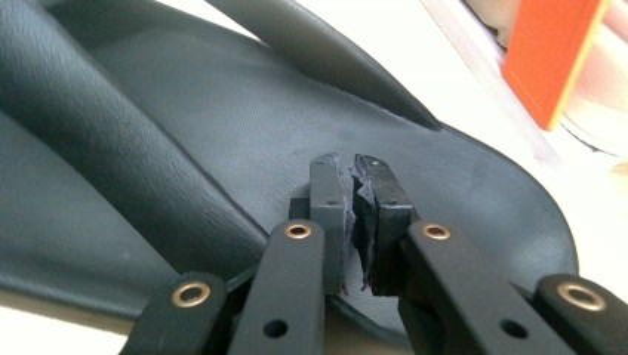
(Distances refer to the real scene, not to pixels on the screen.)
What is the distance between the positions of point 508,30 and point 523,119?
47 mm

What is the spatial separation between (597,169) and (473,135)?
63 millimetres

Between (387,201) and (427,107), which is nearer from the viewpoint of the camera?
(387,201)

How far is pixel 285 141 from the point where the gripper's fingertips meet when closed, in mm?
41

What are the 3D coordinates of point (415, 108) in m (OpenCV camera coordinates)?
(0.049, -0.034, 0.156)

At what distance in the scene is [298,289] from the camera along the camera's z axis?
2.21 inches

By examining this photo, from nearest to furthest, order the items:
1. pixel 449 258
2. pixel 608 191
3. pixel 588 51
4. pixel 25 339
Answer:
1. pixel 449 258
2. pixel 25 339
3. pixel 588 51
4. pixel 608 191

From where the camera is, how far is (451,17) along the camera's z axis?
176mm

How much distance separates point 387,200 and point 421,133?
91 millimetres

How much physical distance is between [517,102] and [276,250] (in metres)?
0.16

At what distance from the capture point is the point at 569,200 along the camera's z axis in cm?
16.3

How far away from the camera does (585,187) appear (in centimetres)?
16.8

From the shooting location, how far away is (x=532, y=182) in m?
0.16

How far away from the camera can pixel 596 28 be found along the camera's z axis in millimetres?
128

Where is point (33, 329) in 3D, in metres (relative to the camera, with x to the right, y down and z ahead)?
(-0.081, 0.044, 0.092)

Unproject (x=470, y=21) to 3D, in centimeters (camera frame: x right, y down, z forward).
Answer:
(8.5, -8.6, 17.5)

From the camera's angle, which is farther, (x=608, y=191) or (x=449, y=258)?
(x=608, y=191)

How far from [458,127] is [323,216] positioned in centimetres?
11.4

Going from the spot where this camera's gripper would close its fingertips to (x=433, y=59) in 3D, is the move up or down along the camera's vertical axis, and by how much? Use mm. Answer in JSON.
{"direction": "up", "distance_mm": 67}

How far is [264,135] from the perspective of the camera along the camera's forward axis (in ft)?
0.46

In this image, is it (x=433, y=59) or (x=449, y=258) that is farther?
(x=433, y=59)

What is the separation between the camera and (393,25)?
0.584ft

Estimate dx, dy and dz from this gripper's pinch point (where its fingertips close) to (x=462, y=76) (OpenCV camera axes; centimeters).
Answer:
(7.2, -5.8, 6.5)

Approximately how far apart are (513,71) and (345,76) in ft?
0.28

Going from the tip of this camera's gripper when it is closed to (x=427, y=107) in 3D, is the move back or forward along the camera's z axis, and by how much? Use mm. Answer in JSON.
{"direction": "forward", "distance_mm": 52}

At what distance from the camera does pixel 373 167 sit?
10.2cm

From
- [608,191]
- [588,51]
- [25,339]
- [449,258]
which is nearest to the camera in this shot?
[449,258]
